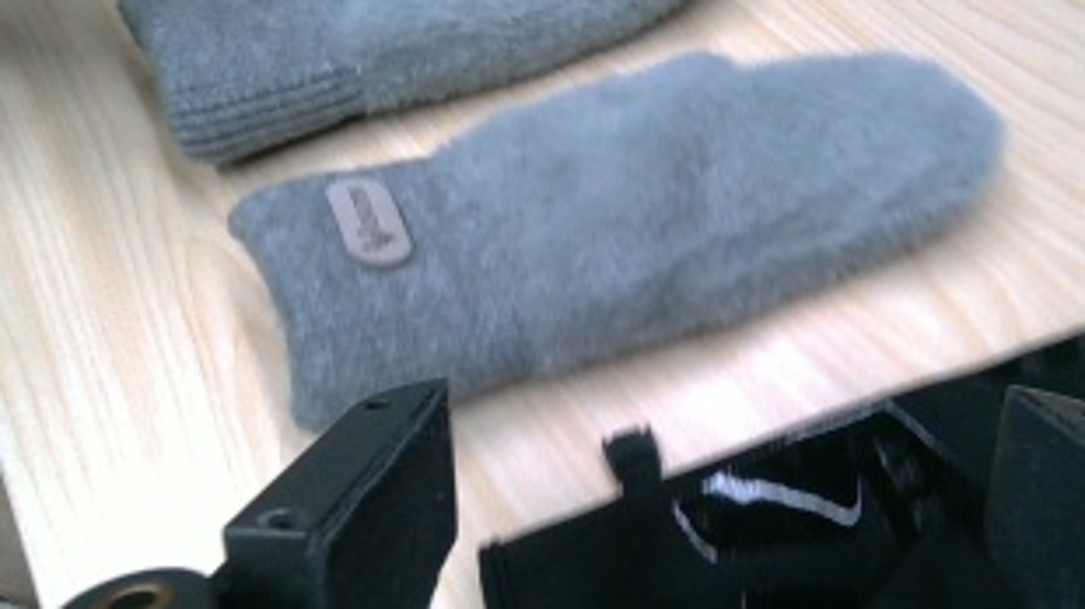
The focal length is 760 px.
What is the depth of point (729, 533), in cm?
18.3
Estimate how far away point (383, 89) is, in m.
0.26
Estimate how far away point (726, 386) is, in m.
0.21
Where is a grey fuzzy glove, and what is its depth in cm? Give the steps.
Pixel: (670, 197)
Edges: (281, 317), (985, 106)
Apparent span = sqrt((985 - 281)**2 + (317 - 106)**2) = 735 px
Physical span ~ 21.2 cm
Depth = focal length * physical span / apparent span = 760 * 21.2 / 735 = 21.9 cm
